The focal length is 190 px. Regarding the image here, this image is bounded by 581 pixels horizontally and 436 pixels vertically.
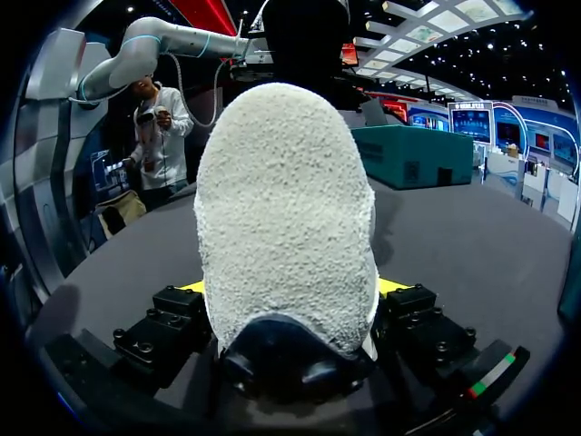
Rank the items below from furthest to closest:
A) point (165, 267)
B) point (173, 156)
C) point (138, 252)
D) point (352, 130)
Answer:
point (173, 156)
point (352, 130)
point (138, 252)
point (165, 267)

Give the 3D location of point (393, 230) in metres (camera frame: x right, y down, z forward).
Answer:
(0.127, 0.027, 0.223)

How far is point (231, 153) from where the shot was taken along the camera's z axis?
0.063 meters

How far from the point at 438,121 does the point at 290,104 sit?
23.342ft

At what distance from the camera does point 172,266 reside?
183 mm

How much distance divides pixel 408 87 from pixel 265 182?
22.148 feet

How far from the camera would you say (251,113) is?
63 mm

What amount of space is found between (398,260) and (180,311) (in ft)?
0.604

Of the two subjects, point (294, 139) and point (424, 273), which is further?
point (424, 273)

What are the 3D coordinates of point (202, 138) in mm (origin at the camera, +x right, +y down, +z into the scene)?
(-1294, -995, 2375)

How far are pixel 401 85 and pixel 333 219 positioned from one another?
261.75 inches

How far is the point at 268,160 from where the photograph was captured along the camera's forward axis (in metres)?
0.062

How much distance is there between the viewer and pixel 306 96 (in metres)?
0.062

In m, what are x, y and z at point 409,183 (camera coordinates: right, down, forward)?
(0.256, -0.056, 0.372)

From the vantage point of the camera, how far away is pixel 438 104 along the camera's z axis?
4.361m

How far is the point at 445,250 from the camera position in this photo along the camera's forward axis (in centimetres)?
16.2

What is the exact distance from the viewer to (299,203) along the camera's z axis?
0.061 meters

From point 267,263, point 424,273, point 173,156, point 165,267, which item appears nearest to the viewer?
point 267,263

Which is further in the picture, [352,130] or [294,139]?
[352,130]

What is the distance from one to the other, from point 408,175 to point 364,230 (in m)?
0.385

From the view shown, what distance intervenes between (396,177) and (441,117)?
6.851 meters

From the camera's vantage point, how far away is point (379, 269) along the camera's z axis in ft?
0.525

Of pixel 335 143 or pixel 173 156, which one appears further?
pixel 173 156
